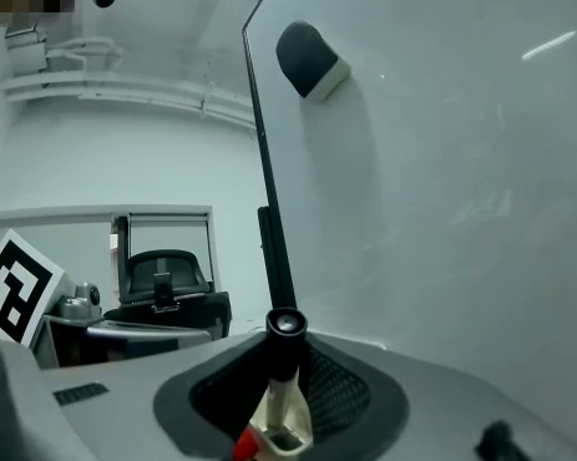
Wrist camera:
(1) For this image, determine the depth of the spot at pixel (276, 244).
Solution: 243 millimeters
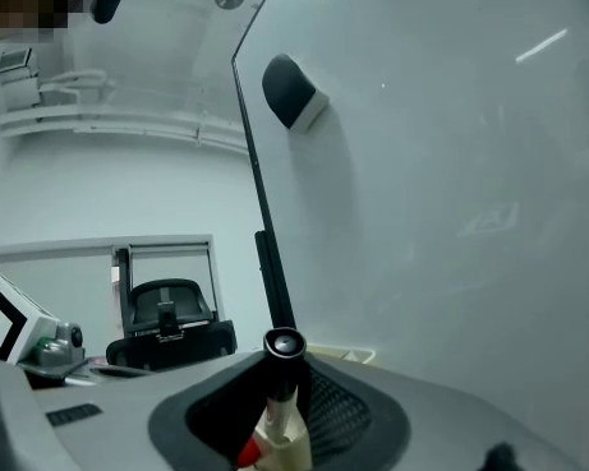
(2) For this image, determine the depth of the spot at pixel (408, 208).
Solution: 123 millimeters
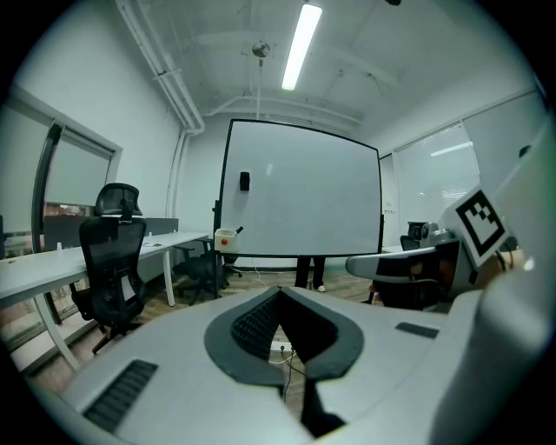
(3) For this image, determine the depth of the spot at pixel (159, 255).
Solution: 1643 millimeters
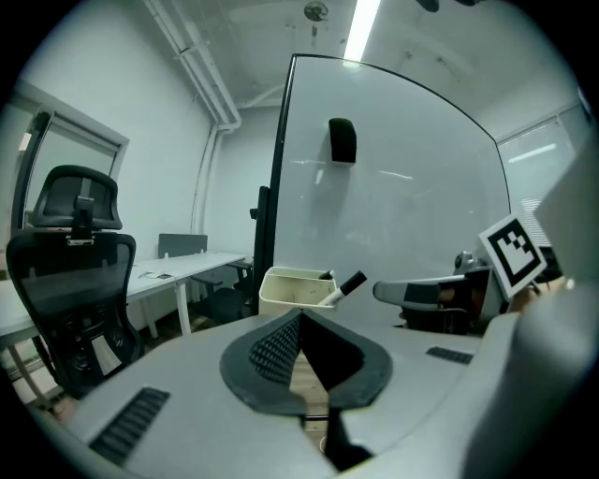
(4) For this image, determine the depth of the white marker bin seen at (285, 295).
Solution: 238 millimeters
